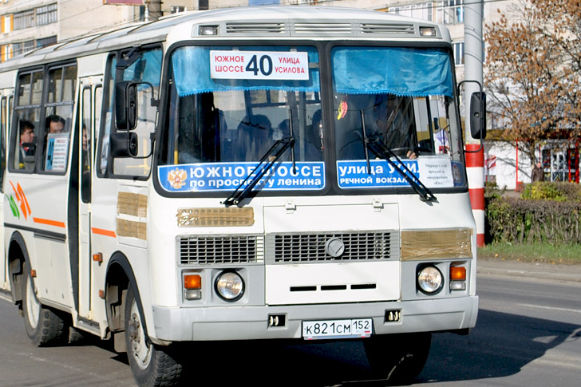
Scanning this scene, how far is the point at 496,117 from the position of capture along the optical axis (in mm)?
54916

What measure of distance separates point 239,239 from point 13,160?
15.4 ft

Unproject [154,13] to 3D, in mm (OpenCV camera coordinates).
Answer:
(-2804, -3718, 23113)

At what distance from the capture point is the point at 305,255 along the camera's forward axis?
7.97 m

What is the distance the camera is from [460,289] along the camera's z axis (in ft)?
27.4

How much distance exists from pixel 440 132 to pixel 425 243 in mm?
870

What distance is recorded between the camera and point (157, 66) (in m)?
8.31

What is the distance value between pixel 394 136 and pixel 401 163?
21 cm

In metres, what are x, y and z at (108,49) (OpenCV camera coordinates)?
(-1.51, -1.20, 9.33)

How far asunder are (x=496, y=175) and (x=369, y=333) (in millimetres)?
54325

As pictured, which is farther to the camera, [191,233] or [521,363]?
[521,363]

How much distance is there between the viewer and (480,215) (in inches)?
895

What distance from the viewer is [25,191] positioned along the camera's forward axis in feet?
36.9

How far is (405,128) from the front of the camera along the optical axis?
8.38m

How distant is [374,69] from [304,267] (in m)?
1.58

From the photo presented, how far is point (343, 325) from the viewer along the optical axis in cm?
800

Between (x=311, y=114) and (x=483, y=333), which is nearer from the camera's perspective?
(x=311, y=114)

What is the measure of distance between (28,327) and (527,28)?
43009 millimetres

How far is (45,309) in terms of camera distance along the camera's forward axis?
36.1ft

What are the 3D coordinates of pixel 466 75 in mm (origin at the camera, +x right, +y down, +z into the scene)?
(3295, -2216, 21305)
